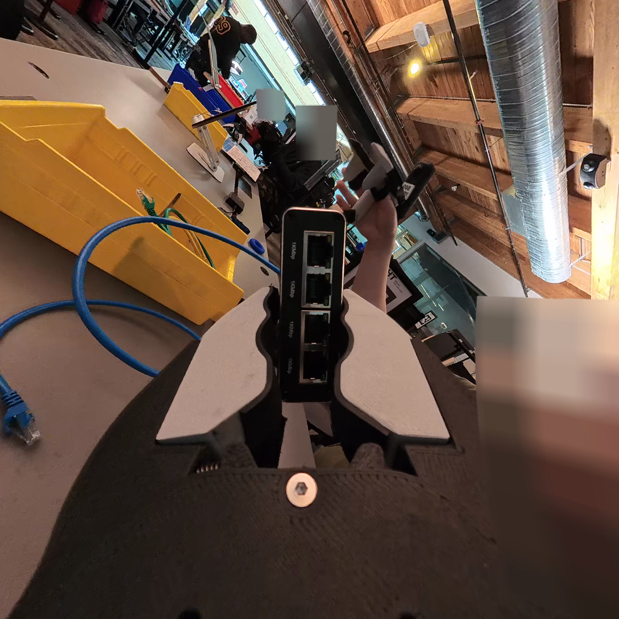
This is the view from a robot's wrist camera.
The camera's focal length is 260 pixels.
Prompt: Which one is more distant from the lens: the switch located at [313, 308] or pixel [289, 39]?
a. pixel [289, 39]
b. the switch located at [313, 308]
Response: a

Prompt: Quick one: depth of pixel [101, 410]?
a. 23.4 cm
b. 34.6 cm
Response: a

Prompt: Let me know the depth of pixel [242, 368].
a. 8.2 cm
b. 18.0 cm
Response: a

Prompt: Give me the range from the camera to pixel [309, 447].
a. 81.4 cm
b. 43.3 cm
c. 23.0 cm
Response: b

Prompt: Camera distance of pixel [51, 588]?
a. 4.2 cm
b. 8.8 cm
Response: a

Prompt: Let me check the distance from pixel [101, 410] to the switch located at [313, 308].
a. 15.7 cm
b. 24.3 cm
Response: b

